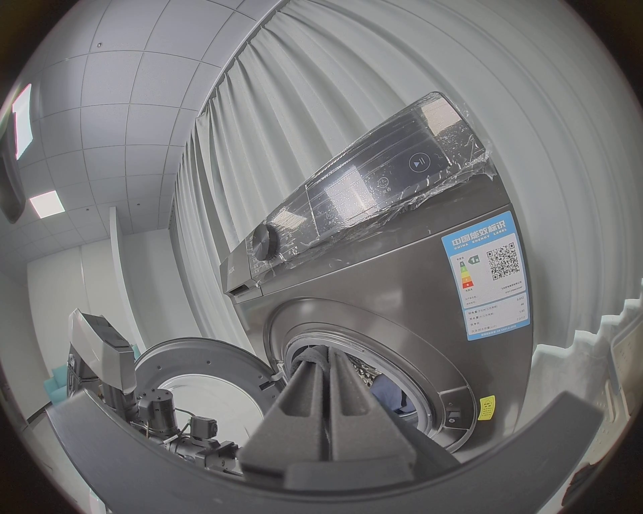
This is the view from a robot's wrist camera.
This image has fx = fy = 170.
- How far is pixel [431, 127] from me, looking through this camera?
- about 11.4 cm
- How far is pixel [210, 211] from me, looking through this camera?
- about 146.9 cm
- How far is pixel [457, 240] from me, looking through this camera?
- about 12.6 cm
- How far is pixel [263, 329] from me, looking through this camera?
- about 37.6 cm
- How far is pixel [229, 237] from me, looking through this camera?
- about 131.0 cm
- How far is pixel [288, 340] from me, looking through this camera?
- about 33.7 cm
